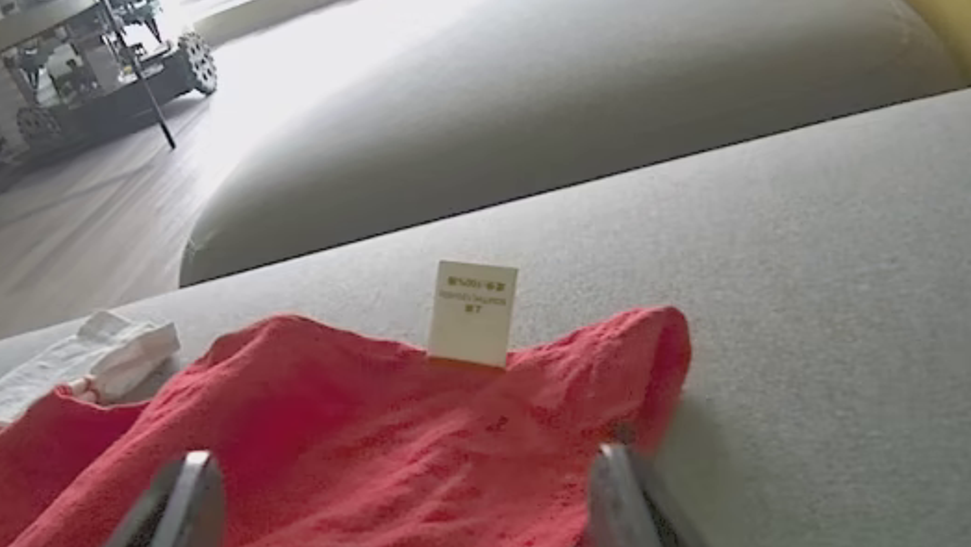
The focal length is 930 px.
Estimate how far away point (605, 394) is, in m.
0.246
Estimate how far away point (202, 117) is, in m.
2.501
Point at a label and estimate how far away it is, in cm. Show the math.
Position in the image: (473, 286)
Endpoints: (466, 361), (478, 265)
Apparent size = √((478 − 466)² + (361 − 265)²) = 97 px
Physical size ≈ 3.0 cm
Depth = focal length × physical size / apparent size = 930 × 3.0 / 97 = 28.8 cm
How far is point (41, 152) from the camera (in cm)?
274.0
